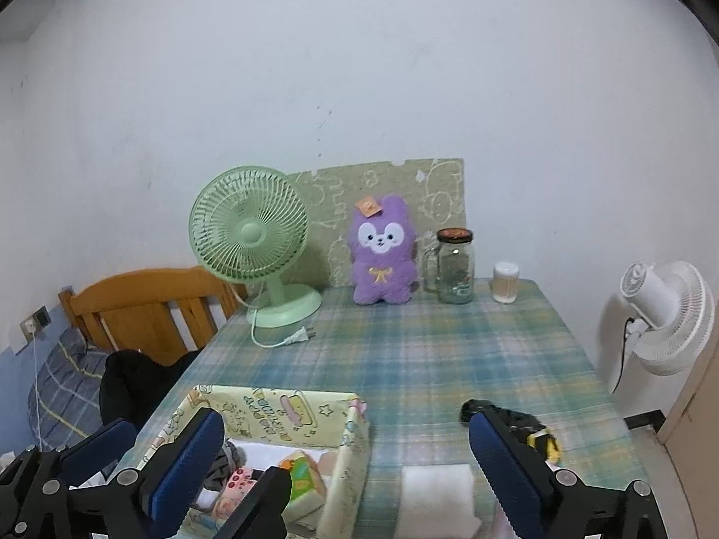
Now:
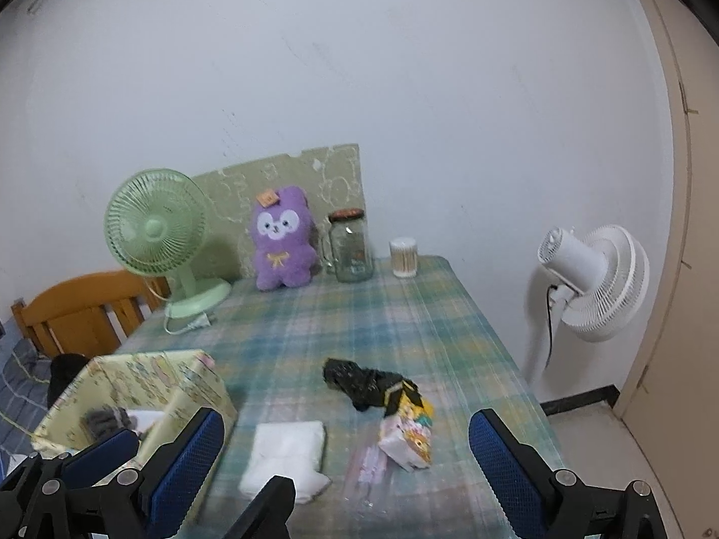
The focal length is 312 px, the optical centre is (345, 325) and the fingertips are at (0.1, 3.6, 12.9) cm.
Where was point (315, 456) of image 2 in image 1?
[469, 501]
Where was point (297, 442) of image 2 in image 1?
[451, 487]
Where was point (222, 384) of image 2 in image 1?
[366, 426]
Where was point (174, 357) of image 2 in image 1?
[315, 399]
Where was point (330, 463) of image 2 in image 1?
[477, 504]
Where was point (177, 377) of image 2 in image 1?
[313, 418]
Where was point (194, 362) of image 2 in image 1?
[349, 409]
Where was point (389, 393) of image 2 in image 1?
[533, 438]
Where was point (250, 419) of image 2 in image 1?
[386, 458]
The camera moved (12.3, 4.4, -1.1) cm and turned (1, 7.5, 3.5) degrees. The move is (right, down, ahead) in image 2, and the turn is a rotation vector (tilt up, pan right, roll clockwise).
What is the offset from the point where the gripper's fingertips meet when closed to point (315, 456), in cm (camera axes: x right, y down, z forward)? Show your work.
In image 1: (469, 501)
Lens distortion: too large to triangulate
Estimated depth: about 26.2 cm
Right of the camera: about -2.8 cm
Down from the camera: about 11.9 cm
From the fingertips = (right, down, depth) - fingertips = (-2.8, 11.9, 26.2) - (0.1, 3.6, 12.9) = (-2.9, 8.3, 13.3) cm
Between the fingers? no
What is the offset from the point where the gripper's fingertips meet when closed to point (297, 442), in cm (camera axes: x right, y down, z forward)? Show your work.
In image 1: (451, 487)
Lens distortion: too large to triangulate
Estimated depth: about 27.4 cm
Right of the camera: about -4.5 cm
Down from the camera: about 10.9 cm
From the fingertips = (right, down, depth) - fingertips = (-4.5, 10.9, 27.4) - (0.1, 3.6, 12.9) = (-4.6, 7.3, 14.5) cm
Between the fingers? no
